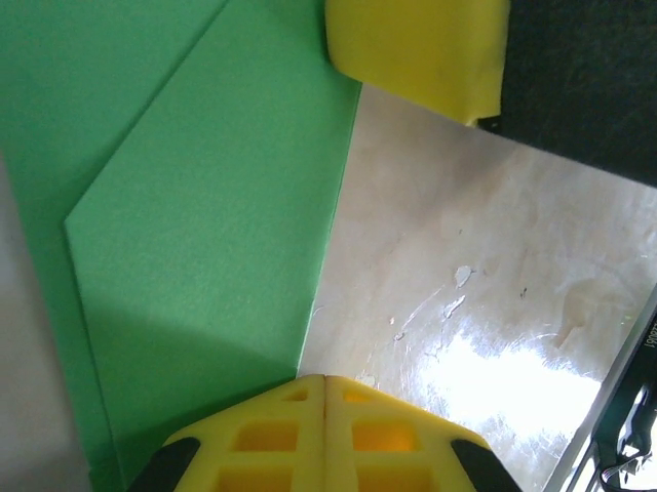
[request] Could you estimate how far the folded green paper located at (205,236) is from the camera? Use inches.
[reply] 2.9 inches.
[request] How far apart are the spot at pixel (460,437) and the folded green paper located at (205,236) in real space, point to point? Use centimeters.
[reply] 5.5 centimeters.
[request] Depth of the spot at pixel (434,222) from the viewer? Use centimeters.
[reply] 11.4 centimeters.
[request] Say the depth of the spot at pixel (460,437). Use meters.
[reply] 0.065 meters.
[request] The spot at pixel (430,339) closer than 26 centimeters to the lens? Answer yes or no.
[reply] Yes.
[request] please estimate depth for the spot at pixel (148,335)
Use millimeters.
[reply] 69 millimeters.
